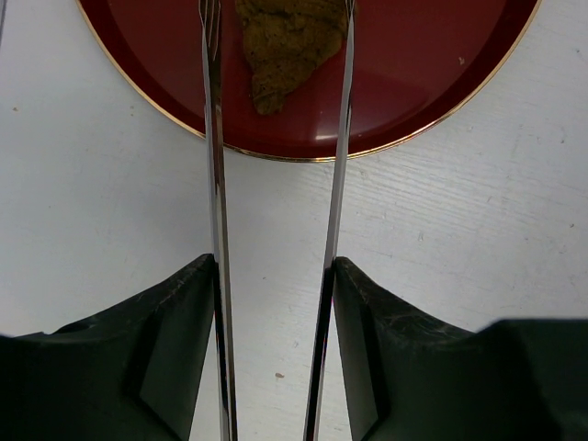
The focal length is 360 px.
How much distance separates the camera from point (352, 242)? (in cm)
Roughly 26.9 cm

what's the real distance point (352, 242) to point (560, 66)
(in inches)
Roughly 7.5 in

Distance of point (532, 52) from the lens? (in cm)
Roughly 24.8 cm

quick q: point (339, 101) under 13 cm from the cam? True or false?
False

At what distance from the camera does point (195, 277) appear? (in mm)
Roughly 117 mm

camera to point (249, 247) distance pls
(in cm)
Roughly 27.0 cm

